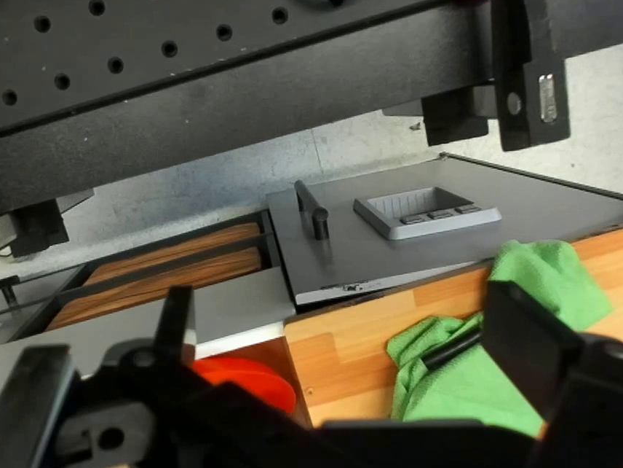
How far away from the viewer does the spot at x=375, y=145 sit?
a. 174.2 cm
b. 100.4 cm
b
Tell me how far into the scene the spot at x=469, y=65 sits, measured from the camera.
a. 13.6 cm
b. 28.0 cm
b
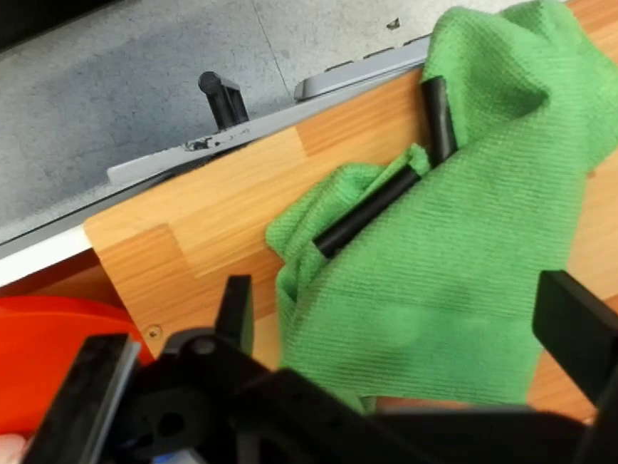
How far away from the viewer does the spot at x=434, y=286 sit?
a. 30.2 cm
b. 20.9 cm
b
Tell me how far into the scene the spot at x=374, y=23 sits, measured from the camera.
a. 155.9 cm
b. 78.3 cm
b
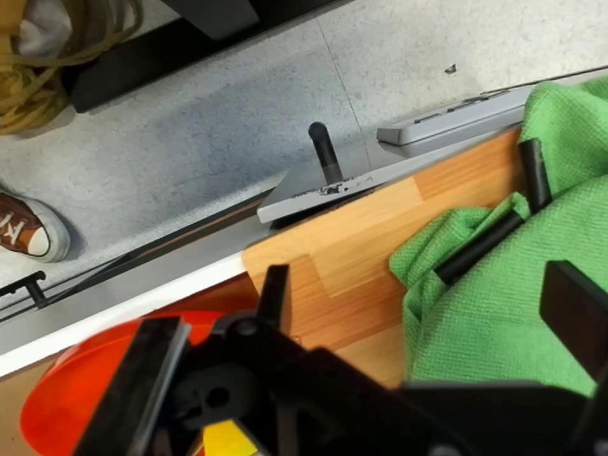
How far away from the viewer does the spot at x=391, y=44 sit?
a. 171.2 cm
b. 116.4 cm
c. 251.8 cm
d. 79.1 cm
d
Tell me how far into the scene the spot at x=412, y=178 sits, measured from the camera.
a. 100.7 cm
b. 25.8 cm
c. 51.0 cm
b
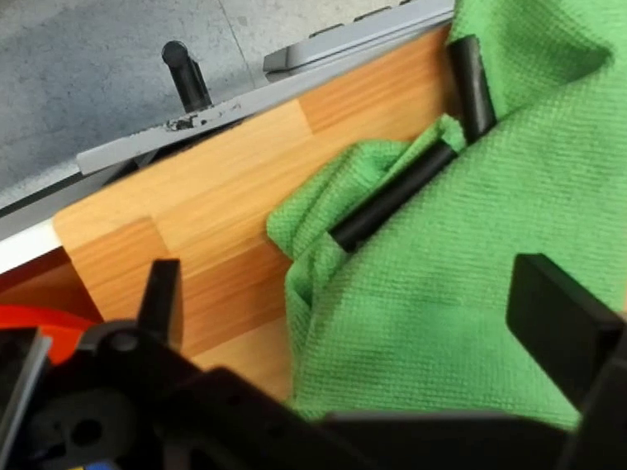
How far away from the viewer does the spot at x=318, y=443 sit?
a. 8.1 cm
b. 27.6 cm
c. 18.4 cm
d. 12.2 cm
a
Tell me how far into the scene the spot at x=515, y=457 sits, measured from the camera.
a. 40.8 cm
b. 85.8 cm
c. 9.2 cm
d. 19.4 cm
c
